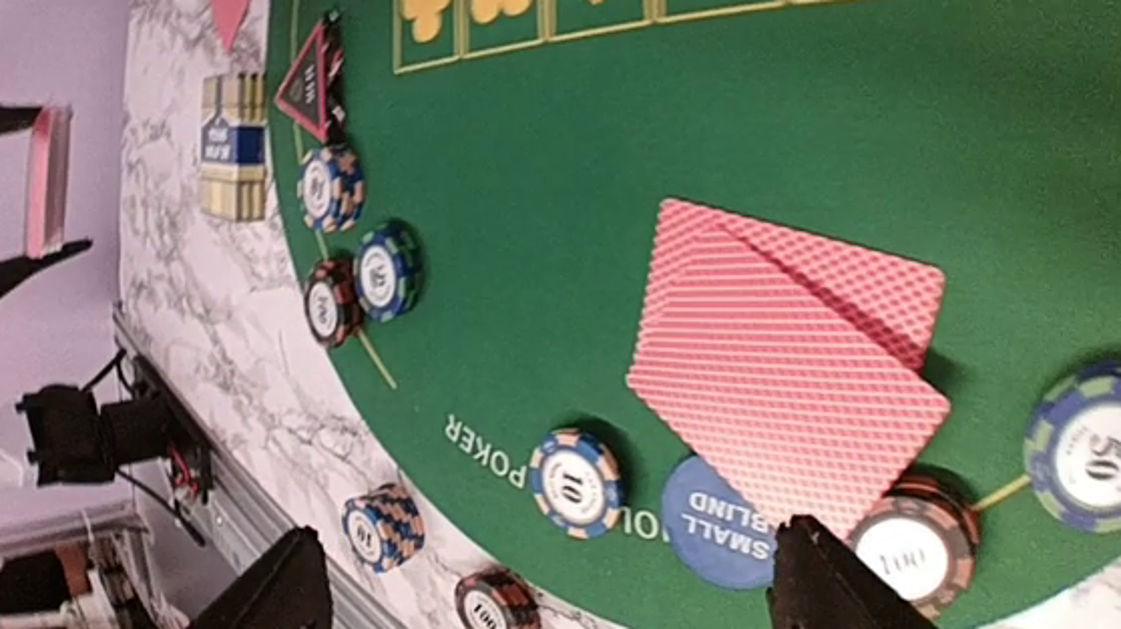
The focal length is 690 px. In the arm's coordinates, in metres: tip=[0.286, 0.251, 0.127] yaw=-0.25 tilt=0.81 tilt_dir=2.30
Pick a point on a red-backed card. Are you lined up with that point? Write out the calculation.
Red-backed card: pixel (810, 418)
Spot straight below the gripper: (814, 386)
Gap right in the image: about -0.001 m
Gap up in the image: about -0.009 m
Image right, in the arm's axes = (cos(yaw), sin(yaw)) = (cos(-0.25), sin(-0.25)) = (0.969, -0.247)
Image up, in the arm's axes = (-sin(yaw), cos(yaw)) = (0.247, 0.969)
Move = gap right * image right + gap up * image up = -0.001 * (0.969, -0.247) + (-0.009) * (0.247, 0.969) = (-0.003, -0.008) m
New position = tip + move = (0.286, 0.251) + (-0.003, -0.008) = (0.283, 0.243) m
Length of the move = sqrt((-0.003)^2 + (-0.008)^2) = 0.009 m
Lined up (within 0.02 m)? 0.009 < 0.02, so yes
